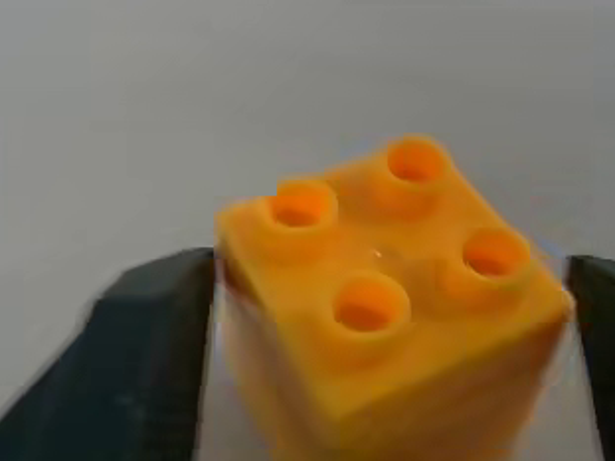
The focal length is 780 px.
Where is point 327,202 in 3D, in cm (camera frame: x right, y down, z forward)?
(0.3, -0.3, 9.8)

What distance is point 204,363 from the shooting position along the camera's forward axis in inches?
3.89

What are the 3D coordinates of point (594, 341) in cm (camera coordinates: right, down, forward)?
(3.5, 1.4, 9.5)

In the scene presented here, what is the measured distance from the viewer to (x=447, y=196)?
0.10m

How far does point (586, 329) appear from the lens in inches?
3.84

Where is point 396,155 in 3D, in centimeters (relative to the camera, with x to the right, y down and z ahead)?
(1.2, -1.0, 10.3)

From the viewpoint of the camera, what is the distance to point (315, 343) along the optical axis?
88 millimetres

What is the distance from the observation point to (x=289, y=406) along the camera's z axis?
96mm

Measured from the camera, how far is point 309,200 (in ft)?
0.33

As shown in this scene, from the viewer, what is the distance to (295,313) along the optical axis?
91 millimetres

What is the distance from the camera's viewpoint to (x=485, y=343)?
87 mm

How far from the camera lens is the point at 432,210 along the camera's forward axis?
99 mm
